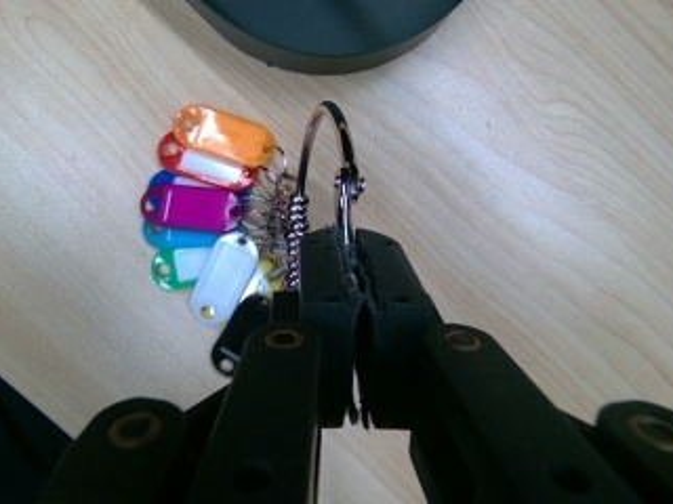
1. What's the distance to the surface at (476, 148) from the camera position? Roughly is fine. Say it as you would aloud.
Two hundred thirty millimetres
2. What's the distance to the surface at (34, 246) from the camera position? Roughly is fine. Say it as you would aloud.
Two hundred thirteen millimetres
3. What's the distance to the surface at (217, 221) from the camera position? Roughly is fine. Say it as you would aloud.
One hundred ninety-seven millimetres
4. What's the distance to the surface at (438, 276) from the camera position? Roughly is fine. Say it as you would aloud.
Two hundred thirty-six millimetres
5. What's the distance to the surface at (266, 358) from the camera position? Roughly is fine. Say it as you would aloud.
Sixty-nine millimetres
